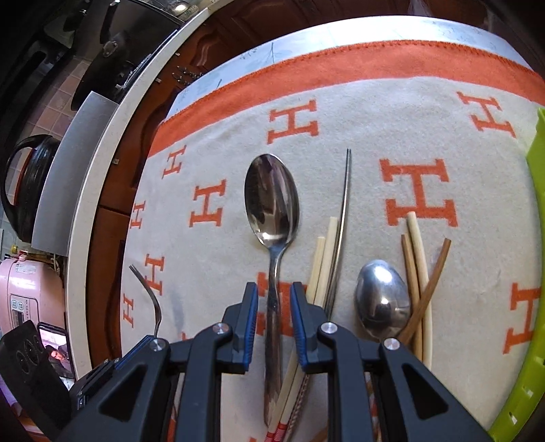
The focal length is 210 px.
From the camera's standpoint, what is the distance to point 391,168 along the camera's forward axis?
0.364ft

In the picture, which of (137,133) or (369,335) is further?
(137,133)

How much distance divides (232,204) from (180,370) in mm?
132

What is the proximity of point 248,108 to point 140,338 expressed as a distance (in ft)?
1.04

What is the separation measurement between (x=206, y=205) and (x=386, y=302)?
0.544 ft

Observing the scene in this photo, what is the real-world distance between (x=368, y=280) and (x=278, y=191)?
74mm

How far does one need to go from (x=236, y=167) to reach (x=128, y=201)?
0.999ft

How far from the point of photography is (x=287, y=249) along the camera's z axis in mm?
136

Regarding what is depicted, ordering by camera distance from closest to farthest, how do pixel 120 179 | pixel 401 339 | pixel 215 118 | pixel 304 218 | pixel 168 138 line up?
pixel 401 339 < pixel 304 218 < pixel 215 118 < pixel 168 138 < pixel 120 179

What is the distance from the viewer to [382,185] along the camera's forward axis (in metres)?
0.11

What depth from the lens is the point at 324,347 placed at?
0.240 ft

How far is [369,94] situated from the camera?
12.6 cm

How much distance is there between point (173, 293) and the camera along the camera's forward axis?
0.19 metres

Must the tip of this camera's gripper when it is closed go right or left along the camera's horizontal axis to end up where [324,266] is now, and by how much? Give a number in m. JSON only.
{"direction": "right", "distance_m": 0.030}

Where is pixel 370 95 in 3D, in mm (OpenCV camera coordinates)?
(78, -112, 126)

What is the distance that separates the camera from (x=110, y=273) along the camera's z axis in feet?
1.00

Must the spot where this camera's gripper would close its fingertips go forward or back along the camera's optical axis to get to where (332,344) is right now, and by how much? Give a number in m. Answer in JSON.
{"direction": "back", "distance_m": 0.057}

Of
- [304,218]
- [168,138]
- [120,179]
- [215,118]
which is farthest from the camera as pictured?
[120,179]

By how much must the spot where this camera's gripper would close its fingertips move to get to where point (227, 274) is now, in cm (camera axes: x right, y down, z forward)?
(-3.7, -0.5, 2.9)

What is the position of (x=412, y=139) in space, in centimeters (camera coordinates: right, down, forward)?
(9.3, -6.4, 10.6)

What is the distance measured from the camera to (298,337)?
8.2 cm

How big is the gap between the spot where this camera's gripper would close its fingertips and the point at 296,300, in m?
0.03

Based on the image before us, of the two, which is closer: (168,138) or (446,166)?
(446,166)

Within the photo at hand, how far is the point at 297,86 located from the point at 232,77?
143 millimetres

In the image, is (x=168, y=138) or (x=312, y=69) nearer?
(x=312, y=69)

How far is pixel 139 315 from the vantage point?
8.74 inches

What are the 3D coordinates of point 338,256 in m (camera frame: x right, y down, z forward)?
(0.038, 0.013, 0.118)
